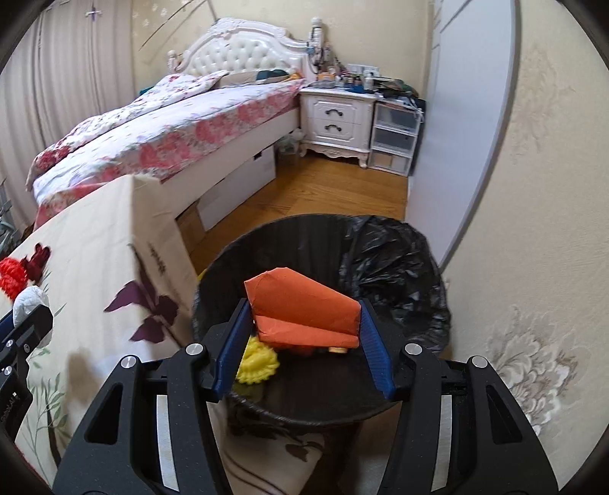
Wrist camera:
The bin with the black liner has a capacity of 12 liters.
Give me the range from the camera to the wooden floor at 324,190. (Unit: centimeters) 139.3
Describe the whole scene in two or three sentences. A gripper with blue tips holds a folded orange item over a bin lined with a black bag. A table with a cream, leaf-patterned cloth stands on the left. Behind them are a bed with floral bedding, a white nightstand and a wooden floor.
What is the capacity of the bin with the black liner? The bin has a capacity of 12 liters.
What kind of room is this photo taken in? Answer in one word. Bedroom
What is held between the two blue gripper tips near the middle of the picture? It is a folded orange item that looks like paper.
